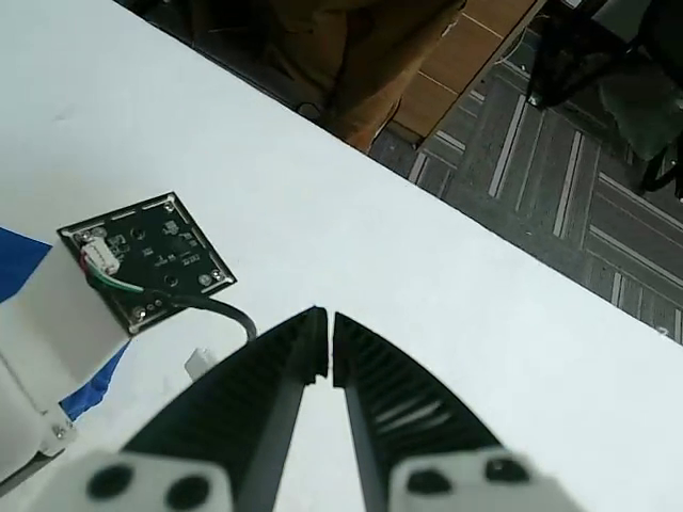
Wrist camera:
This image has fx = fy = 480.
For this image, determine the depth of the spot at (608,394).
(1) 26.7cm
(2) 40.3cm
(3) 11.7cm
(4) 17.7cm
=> 2
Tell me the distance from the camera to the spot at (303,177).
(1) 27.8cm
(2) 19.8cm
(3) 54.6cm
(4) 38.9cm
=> 4
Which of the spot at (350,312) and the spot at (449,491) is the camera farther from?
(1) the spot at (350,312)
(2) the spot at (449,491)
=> 1
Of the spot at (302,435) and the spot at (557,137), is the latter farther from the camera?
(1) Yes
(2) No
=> 1
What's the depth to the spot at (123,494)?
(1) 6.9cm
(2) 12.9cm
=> 1
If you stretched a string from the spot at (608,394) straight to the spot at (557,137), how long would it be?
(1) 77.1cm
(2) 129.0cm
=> 2
